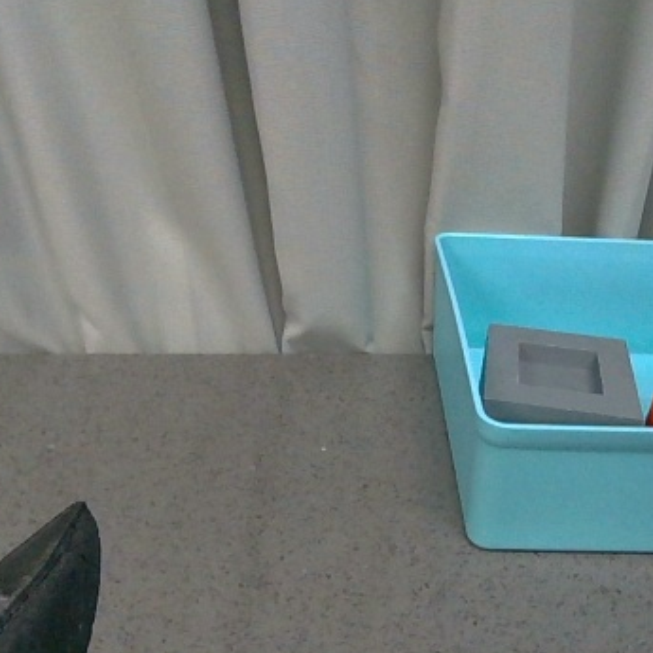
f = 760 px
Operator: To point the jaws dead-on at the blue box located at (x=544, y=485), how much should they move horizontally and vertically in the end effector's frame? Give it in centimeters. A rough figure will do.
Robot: Go 10 cm to the right and 19 cm down.
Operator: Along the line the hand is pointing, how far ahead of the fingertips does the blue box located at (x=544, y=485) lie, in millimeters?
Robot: 248 mm ahead.
